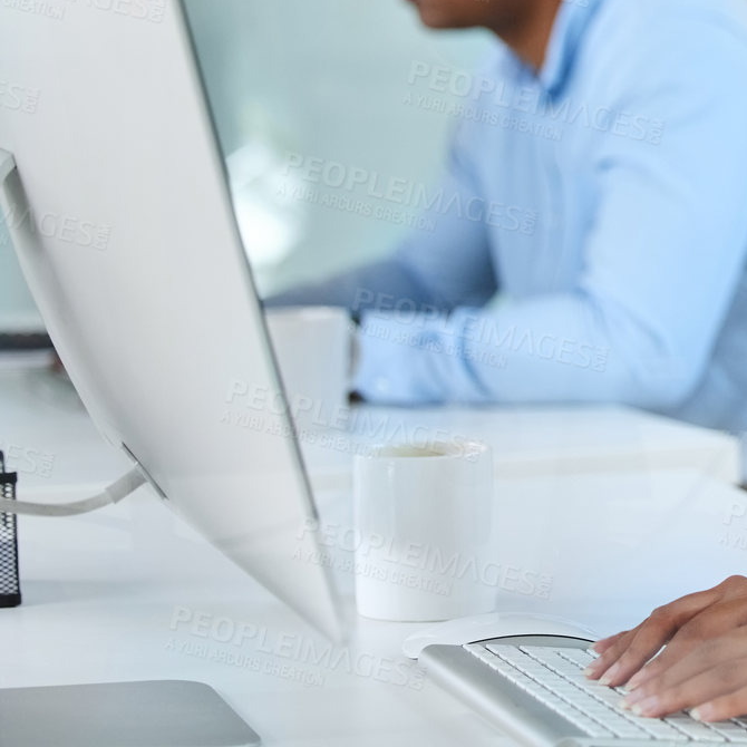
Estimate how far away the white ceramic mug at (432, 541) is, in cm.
256.4
